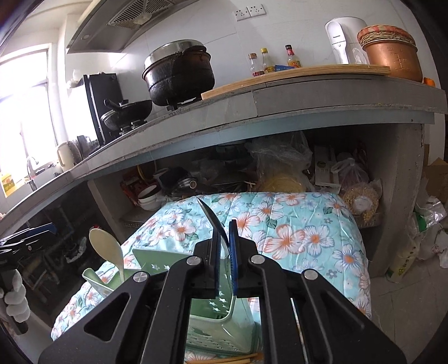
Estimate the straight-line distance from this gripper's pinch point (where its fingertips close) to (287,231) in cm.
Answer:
21.0

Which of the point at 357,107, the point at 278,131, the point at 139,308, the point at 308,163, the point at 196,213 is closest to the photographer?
the point at 139,308

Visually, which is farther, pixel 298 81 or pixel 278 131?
pixel 278 131

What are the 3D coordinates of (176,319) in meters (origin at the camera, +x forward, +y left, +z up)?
(0.042, 0.015, -0.044)

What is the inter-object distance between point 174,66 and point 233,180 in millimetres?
497

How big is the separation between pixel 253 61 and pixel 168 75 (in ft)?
1.52

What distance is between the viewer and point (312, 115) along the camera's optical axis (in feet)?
1.03

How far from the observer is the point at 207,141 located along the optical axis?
447 mm

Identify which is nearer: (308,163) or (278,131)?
(278,131)

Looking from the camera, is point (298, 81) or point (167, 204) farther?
point (167, 204)

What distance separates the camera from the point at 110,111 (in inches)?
26.76

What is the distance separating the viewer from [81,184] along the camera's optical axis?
0.94 metres

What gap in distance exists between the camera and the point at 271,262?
72 mm

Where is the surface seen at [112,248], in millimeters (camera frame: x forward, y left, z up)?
(184, 145, -85)

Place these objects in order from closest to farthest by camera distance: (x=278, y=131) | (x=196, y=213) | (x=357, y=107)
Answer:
(x=357, y=107) → (x=278, y=131) → (x=196, y=213)

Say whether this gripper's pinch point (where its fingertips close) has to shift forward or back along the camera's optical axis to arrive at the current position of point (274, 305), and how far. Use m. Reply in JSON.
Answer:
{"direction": "back", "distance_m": 0.081}

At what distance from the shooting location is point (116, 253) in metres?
0.19

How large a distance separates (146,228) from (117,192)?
0.65 meters

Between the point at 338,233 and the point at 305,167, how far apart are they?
0.29 m

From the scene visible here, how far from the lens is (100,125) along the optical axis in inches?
36.16

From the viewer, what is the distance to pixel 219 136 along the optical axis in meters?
0.43

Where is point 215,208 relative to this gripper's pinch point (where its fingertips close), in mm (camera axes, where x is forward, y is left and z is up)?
(301, 18, -24)

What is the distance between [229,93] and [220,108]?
39mm

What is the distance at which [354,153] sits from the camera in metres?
0.59

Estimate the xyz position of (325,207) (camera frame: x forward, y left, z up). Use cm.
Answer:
(31.9, -22.1, -5.0)

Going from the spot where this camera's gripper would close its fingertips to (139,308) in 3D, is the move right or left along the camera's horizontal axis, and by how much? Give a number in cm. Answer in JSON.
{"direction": "left", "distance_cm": 3.2}

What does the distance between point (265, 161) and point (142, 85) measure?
1.06 meters
